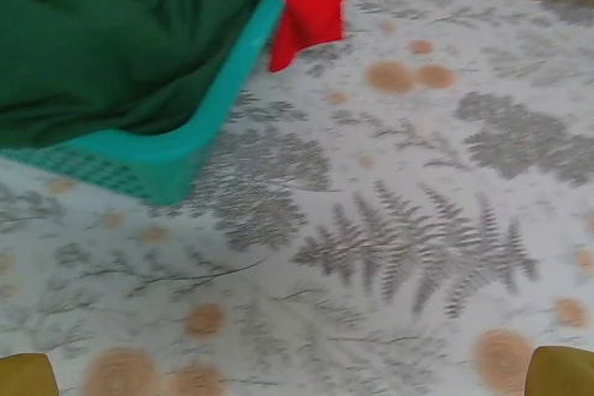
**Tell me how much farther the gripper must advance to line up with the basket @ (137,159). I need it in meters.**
0.125

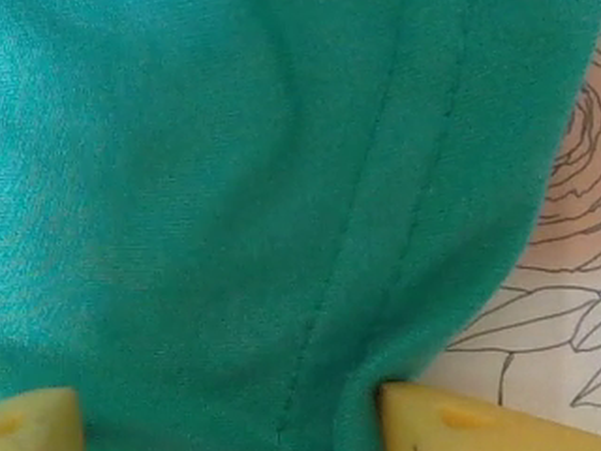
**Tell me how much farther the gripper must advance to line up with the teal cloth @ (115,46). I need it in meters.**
0.017

